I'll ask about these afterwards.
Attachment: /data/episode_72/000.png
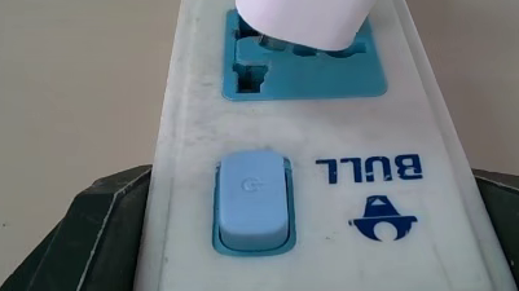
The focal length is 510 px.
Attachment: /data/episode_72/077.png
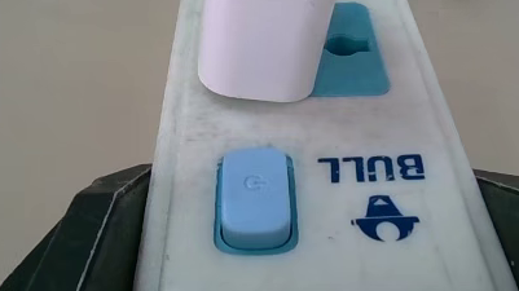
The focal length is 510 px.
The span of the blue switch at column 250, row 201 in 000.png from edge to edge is 1.2 centimetres.
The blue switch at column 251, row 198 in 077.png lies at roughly 8.0 centimetres from the camera.
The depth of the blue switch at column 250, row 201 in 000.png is 7.8 centimetres.
